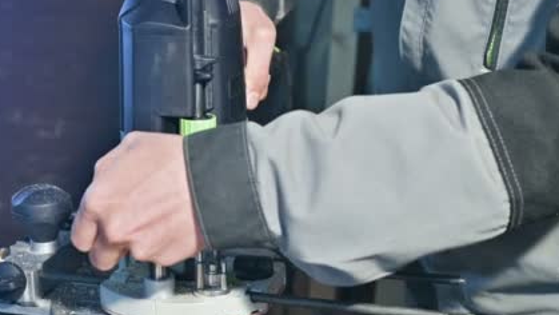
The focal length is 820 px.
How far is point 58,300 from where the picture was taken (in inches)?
39.3

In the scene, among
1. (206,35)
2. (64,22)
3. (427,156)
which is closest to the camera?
(427,156)

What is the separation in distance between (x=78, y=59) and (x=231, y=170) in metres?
1.16

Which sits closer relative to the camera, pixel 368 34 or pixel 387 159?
pixel 387 159

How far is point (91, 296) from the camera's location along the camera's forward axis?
1.02 metres

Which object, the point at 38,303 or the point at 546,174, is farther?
the point at 38,303

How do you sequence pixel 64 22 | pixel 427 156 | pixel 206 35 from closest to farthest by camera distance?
pixel 427 156, pixel 206 35, pixel 64 22

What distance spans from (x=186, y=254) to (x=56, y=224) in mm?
289

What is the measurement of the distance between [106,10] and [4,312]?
92cm

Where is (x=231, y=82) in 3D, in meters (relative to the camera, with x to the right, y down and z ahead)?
(-0.06, -0.09, 0.95)

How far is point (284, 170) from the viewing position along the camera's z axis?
0.76 meters

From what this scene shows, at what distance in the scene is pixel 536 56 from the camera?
30.7 inches

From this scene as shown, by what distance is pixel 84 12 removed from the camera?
1804 millimetres

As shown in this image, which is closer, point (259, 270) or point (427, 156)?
point (427, 156)

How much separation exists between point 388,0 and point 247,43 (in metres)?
0.21

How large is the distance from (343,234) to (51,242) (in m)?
0.45

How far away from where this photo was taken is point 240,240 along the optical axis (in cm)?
78

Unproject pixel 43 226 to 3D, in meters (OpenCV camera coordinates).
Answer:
(-0.30, 0.09, 1.02)

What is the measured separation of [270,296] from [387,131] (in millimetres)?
273

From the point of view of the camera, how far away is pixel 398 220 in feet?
2.47

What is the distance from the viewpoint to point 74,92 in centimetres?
186

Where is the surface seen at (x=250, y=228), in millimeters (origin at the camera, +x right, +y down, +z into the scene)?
(-28, 67, 773)

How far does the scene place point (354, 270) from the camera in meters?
0.78
